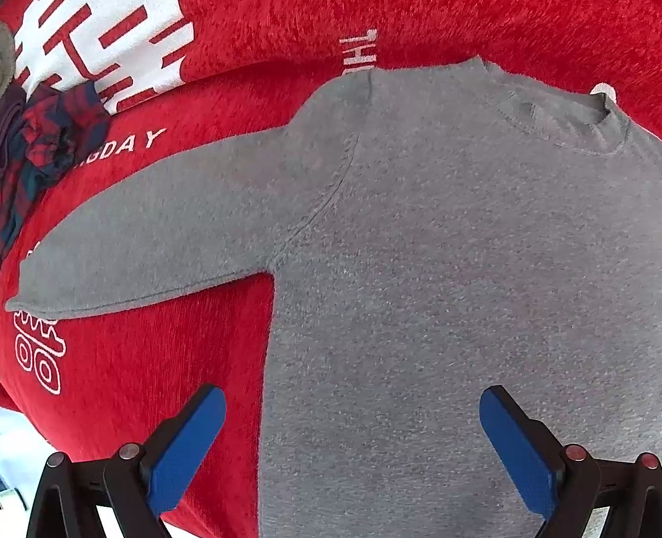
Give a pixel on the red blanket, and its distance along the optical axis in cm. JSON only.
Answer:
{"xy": [140, 367], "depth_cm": 22.0}

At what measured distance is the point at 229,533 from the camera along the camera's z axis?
16.6 cm

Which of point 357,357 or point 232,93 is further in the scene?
point 232,93

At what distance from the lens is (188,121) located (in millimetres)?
279

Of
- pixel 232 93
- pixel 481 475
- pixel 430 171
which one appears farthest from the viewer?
pixel 232 93

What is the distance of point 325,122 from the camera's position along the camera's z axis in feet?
0.775

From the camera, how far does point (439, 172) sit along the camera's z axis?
0.657 ft

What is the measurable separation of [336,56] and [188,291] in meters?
0.255

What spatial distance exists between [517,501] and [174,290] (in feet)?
0.983

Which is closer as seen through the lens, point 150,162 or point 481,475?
point 481,475

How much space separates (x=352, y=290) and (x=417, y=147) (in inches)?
4.63

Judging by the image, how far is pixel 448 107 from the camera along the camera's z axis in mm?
214

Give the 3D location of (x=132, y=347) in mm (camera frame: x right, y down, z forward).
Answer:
(-182, 66, 227)

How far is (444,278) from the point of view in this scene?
7.11 inches

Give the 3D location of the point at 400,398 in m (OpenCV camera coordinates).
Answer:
(0.041, 0.077, 0.166)

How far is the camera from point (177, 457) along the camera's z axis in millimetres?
67

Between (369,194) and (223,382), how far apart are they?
0.171 meters

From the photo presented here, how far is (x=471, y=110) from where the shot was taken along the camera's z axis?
0.209 metres
